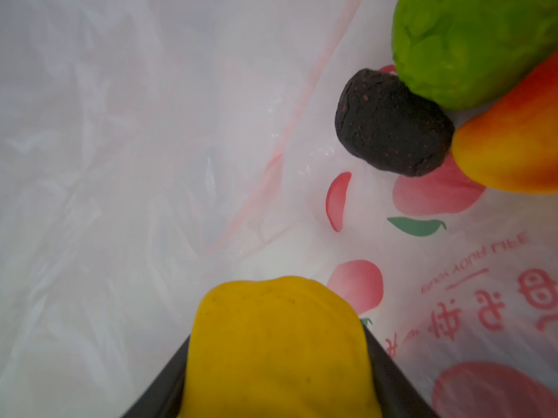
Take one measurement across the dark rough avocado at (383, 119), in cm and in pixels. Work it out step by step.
True size ≈ 7.8 cm
Endpoints: (340, 95), (447, 156)
Size in pixels = √((447 - 340)² + (156 - 95)²) = 123 px
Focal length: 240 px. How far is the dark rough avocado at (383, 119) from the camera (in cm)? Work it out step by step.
Distance = focal length × true size / size in pixels = 240 × 7.8 / 123 = 15.2 cm
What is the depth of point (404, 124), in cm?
14.5
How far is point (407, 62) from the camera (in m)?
0.121
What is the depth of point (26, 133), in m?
0.409
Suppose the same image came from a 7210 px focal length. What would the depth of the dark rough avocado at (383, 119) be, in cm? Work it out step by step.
Distance = focal length × true size / size in pixels = 7210 × 7.8 / 123 = 457.2 cm
